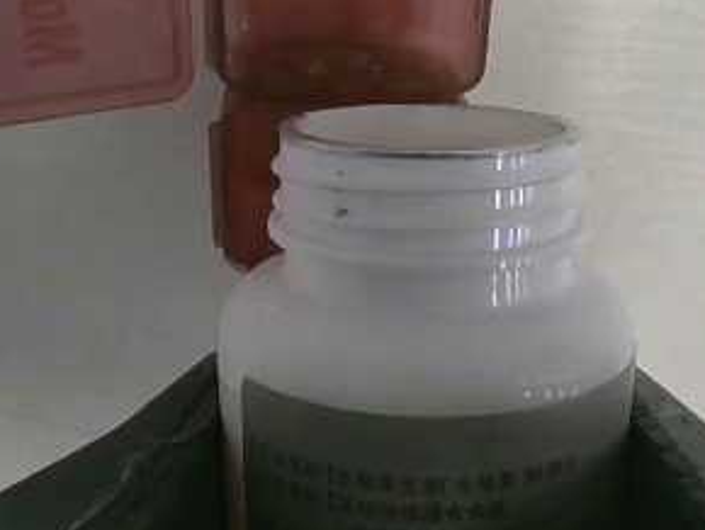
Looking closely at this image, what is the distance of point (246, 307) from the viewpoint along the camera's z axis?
109 millimetres

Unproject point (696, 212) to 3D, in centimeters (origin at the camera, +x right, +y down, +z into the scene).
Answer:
(6.5, -1.0, 17.6)

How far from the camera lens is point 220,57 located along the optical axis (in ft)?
0.44

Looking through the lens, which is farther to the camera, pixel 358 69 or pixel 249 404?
pixel 358 69

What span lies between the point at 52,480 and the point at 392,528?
34mm

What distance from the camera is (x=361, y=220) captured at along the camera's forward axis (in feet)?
0.32

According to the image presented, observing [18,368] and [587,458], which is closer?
[587,458]

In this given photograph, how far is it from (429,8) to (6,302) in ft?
0.31

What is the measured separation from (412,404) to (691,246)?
0.10 m

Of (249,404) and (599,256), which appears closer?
(249,404)

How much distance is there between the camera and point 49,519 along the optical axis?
84mm

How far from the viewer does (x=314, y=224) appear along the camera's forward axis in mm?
102

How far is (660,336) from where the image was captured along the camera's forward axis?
0.19 m

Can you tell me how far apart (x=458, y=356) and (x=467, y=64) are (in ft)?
0.18

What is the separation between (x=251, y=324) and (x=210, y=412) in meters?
0.02

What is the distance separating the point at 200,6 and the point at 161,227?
0.164 ft

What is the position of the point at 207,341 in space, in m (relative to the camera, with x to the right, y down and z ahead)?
(-0.027, 0.015, 0.184)

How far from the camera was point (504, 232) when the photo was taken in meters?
0.10

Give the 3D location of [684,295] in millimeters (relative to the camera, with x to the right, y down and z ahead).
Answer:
(66, 6, 186)

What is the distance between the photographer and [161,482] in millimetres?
96

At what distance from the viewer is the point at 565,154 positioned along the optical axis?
10.1 cm

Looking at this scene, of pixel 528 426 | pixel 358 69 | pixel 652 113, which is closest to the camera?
pixel 528 426

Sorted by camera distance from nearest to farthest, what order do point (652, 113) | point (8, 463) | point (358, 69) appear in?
1. point (358, 69)
2. point (652, 113)
3. point (8, 463)
